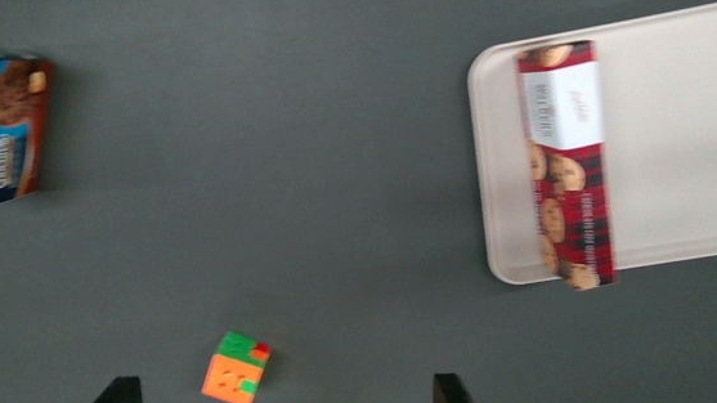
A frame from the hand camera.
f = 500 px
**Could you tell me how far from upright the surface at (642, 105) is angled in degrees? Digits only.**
90

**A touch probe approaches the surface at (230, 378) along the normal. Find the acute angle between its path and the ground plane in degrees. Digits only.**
87

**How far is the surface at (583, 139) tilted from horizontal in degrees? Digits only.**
8

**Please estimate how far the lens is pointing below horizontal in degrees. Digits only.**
76

